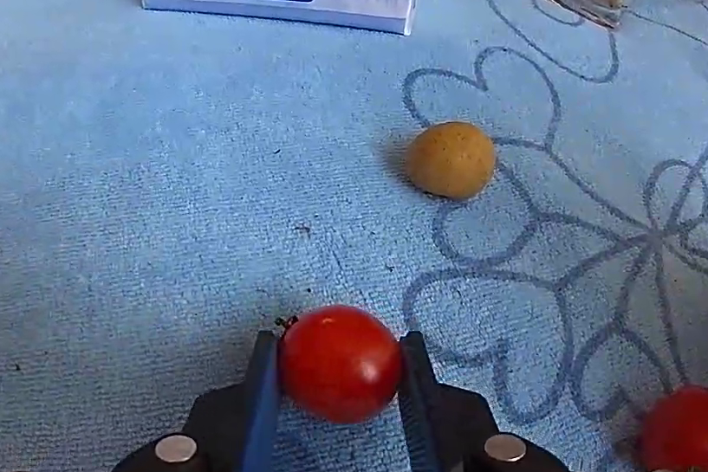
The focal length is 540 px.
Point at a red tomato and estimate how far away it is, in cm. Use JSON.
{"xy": [339, 361], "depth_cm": 10.6}
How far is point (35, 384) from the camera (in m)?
0.118
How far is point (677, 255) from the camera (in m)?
0.168
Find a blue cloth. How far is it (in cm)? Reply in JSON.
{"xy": [11, 209], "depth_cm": 15.1}
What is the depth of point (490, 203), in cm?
17.5
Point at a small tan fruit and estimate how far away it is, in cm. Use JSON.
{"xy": [450, 158], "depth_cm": 16.2}
